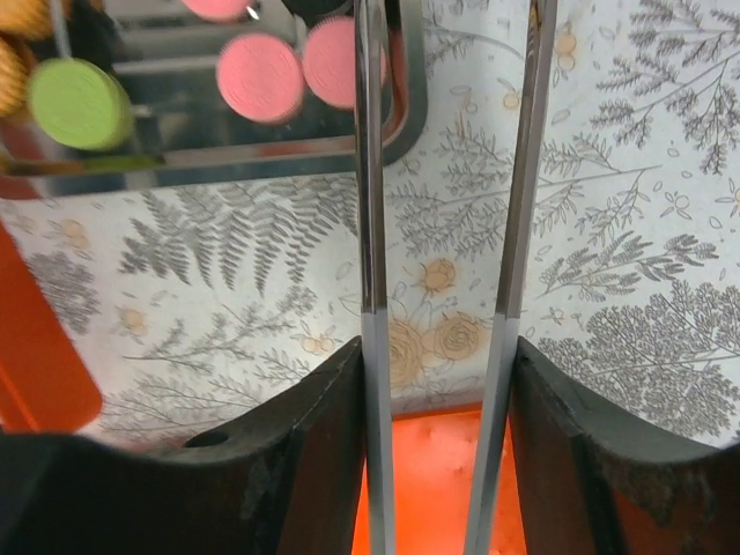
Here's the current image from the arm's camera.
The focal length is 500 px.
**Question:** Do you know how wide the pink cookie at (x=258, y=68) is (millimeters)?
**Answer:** 46

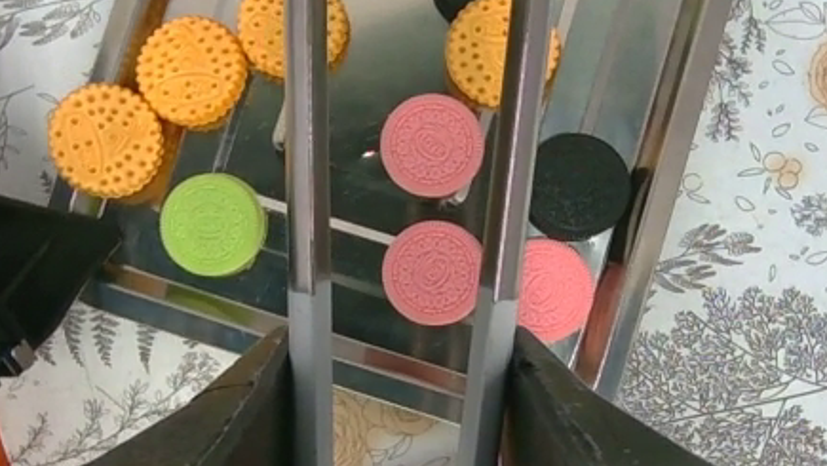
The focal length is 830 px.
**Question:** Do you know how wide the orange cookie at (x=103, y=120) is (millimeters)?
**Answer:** 50

